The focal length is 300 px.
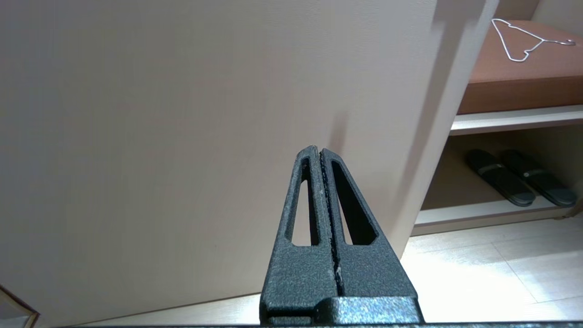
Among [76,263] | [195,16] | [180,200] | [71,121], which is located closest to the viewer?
[195,16]

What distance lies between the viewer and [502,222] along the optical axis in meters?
0.980

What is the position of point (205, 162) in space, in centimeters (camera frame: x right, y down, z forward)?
(-15.0, -0.8, 51.2)

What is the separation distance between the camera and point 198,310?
0.801 metres

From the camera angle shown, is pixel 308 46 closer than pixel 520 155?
Yes

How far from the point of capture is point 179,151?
0.490 m

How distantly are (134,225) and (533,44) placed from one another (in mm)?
1123

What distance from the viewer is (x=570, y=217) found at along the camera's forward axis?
3.273 feet

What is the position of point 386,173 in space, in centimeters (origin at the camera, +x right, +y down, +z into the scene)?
(19.3, 1.3, 60.9)

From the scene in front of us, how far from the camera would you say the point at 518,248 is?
3.027ft

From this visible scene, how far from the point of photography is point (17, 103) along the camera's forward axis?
0.400 metres

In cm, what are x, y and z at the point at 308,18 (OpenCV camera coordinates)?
(2.1, -19.6, 38.9)

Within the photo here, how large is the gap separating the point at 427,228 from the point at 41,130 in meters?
0.993

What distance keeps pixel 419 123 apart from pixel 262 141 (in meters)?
0.285

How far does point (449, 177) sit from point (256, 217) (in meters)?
0.787

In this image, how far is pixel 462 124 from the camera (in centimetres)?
70.0

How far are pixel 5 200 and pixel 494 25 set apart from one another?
132.6 cm

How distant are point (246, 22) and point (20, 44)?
27.5 centimetres

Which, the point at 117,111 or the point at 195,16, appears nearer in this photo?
the point at 195,16

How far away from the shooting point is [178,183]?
1.748 ft

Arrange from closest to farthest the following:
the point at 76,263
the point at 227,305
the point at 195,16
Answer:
1. the point at 195,16
2. the point at 76,263
3. the point at 227,305

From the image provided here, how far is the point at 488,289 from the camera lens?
0.830 metres
